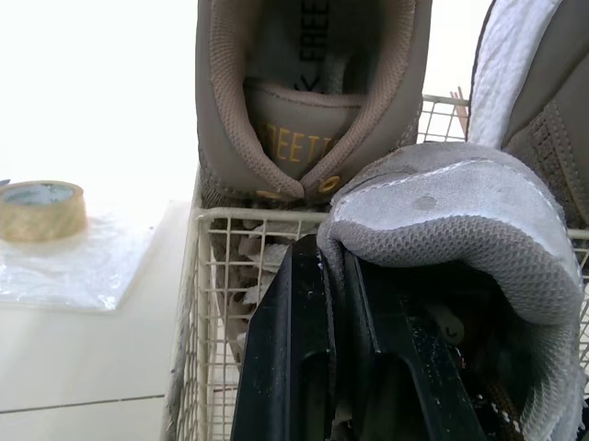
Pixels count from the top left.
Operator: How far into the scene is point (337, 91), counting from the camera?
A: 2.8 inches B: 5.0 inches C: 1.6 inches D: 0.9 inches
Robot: B
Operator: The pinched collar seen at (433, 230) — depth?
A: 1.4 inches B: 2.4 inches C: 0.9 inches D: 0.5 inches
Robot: B
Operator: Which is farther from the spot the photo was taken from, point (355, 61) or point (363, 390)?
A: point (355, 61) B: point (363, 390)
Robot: A
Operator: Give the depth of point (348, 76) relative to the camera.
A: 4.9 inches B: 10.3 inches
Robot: A
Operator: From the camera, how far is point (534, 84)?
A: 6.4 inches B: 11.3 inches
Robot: A
